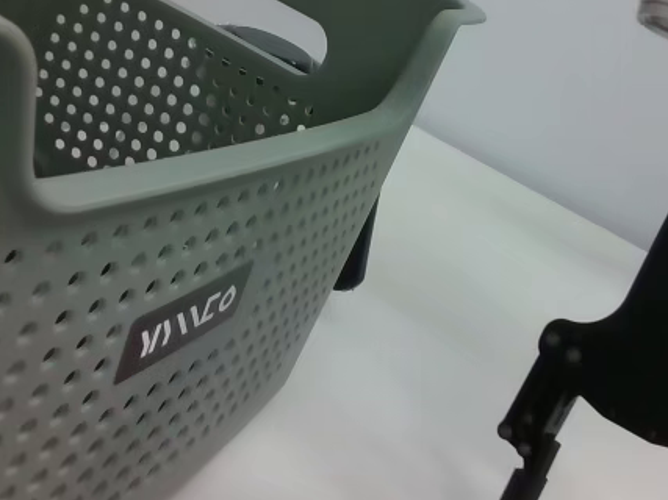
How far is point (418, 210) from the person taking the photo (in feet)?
2.382

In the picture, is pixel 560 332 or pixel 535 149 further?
pixel 535 149

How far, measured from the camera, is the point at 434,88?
95.1 cm

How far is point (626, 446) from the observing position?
1.724 ft

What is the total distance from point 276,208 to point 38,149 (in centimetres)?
25.4

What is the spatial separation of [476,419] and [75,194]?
0.343 meters

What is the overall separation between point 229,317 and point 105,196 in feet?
0.364

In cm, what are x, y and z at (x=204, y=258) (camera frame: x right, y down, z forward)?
(-3.4, 0.2, 25.3)

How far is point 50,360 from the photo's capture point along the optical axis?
0.216 m

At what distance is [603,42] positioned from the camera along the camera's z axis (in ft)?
2.850

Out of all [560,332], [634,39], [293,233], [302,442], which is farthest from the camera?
[634,39]

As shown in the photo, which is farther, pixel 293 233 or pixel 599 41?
pixel 599 41

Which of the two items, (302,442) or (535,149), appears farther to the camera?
(535,149)

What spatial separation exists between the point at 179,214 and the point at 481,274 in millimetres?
453

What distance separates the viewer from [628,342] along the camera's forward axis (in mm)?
329

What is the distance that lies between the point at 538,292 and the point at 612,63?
30.2 centimetres

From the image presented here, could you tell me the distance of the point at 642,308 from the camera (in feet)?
1.073

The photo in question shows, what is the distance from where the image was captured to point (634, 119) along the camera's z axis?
87.0 centimetres

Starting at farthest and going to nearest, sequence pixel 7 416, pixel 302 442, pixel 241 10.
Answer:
1. pixel 241 10
2. pixel 302 442
3. pixel 7 416

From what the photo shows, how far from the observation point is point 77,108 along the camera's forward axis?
478mm

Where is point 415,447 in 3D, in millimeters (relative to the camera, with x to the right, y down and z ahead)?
(37, 91, 445)

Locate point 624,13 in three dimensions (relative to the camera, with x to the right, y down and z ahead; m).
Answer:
(0.261, -0.213, 0.855)

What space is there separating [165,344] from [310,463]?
0.161 metres
